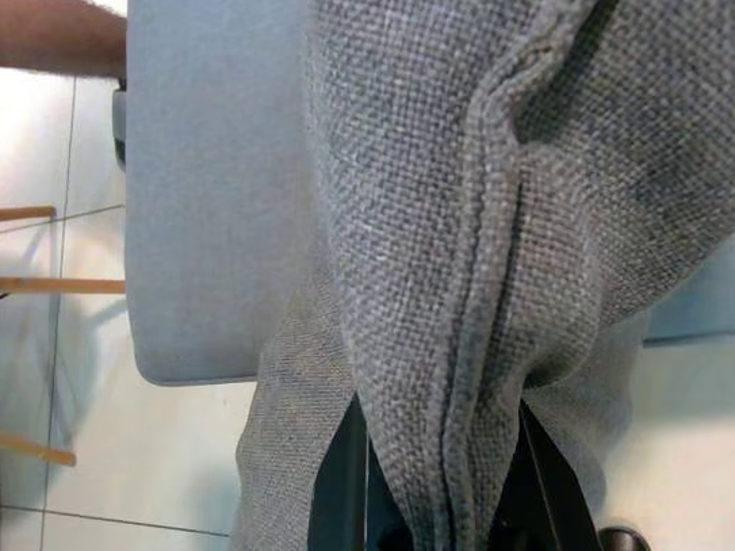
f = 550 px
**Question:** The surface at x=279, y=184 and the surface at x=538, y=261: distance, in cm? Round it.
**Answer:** Approximately 36cm

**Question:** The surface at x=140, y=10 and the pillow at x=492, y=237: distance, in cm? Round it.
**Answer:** Approximately 60cm

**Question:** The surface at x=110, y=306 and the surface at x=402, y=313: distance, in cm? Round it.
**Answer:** Approximately 115cm

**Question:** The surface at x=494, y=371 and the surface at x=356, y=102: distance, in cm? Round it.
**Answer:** Approximately 4cm

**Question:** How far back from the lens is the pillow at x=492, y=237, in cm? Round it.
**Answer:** Approximately 6cm

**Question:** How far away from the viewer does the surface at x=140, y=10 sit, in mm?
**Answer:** Approximately 548mm

